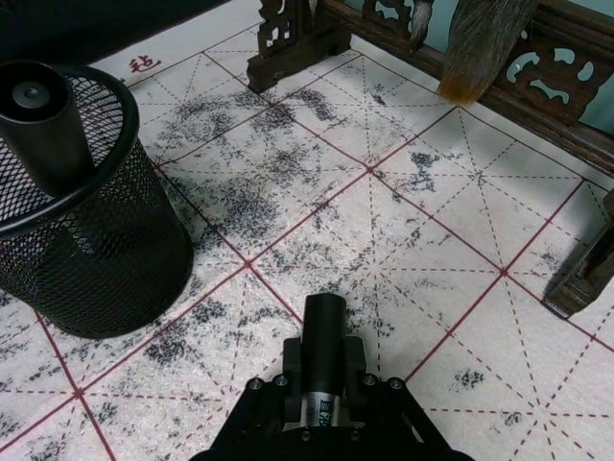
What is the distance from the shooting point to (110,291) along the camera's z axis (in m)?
0.17

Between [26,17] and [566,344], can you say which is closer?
[566,344]

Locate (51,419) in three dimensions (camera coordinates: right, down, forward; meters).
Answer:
(-0.116, 0.086, 0.171)

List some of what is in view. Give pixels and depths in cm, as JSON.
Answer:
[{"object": "marker", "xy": [325, 340], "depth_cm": 15.6}, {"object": "pen holder", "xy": [87, 221], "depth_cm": 13.5}]

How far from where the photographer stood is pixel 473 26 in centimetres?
16.3

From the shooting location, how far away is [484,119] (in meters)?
0.28

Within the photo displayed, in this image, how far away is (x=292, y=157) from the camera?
0.852ft

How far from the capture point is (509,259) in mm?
212

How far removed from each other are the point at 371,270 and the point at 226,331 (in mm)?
84

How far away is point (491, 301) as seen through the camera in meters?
0.20

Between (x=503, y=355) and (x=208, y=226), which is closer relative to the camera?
(x=503, y=355)

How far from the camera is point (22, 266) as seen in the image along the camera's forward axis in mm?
135

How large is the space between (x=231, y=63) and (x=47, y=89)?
24.8 centimetres

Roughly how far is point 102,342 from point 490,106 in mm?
240

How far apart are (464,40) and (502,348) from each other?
0.15 meters

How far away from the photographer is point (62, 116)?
0.10m

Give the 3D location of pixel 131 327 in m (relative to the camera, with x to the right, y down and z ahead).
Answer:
(-0.088, 0.049, 0.191)
